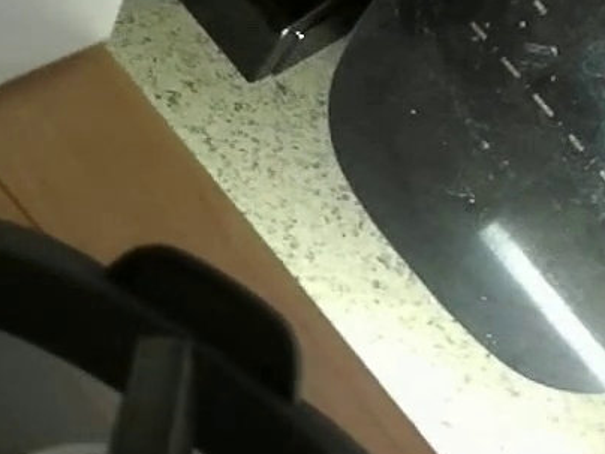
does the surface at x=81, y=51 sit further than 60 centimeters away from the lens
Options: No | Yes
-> No
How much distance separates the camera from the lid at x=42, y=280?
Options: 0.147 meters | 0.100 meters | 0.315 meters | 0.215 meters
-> 0.215 meters
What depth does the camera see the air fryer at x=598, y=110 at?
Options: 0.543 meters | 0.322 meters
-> 0.543 meters
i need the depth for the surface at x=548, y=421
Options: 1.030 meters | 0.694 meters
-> 0.694 meters
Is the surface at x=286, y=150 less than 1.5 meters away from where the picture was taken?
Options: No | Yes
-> Yes
